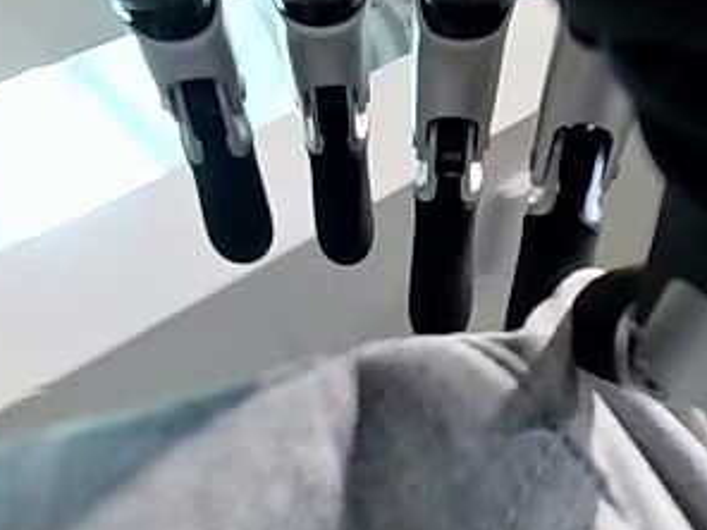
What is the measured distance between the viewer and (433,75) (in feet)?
0.409

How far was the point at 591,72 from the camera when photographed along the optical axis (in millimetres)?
120

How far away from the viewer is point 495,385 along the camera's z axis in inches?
4.39

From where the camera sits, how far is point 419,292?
16.4 centimetres

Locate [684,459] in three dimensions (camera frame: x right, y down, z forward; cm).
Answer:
(4.7, 2.7, 9.9)

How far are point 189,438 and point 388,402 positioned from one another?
3.0 cm

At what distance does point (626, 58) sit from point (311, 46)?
0.078 m

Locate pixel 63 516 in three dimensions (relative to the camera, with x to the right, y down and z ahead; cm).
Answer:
(-4.1, 3.6, 10.9)

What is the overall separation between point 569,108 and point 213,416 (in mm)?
77

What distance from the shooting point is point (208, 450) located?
0.368 feet

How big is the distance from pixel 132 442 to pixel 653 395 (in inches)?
3.02

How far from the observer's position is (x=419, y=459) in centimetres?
10.7

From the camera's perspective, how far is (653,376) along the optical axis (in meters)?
0.097

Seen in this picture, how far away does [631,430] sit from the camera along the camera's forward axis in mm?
105

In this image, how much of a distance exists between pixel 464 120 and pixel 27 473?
8.9 cm

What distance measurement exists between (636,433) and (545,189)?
48mm

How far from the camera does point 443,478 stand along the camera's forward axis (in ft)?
0.341

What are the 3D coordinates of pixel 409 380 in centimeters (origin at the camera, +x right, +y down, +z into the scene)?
(0.9, 1.8, 11.6)
